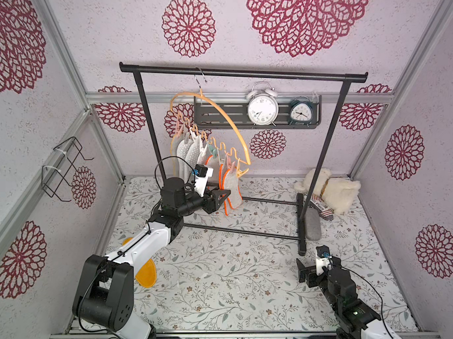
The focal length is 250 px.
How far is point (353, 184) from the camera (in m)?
1.06
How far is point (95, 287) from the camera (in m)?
0.49
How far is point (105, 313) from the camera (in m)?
0.45
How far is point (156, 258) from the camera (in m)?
0.96
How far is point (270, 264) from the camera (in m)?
0.94
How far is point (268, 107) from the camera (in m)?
0.88
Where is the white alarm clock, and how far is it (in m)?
(263, 100), 0.887 m
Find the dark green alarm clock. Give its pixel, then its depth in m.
(301, 110), 0.918 m
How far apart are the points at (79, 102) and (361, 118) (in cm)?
113.9
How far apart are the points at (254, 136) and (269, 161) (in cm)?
17.1
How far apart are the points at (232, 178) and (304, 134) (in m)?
0.52
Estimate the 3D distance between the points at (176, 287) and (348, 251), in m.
0.68
